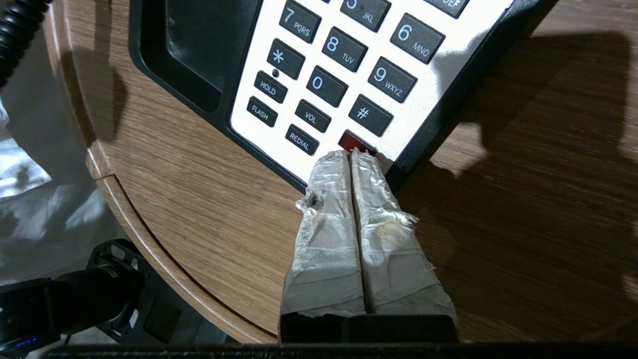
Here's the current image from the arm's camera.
Give three numbers, x, y, z, in cm: the position of the red button relative to the camera, with axes x right, y up, z backward.
[1.2, 1.4, -11.7]

Find the keys in the camera frame (x right, y up, z backward) and report its coordinates in cm.
[0.2, 3.3, -11.4]

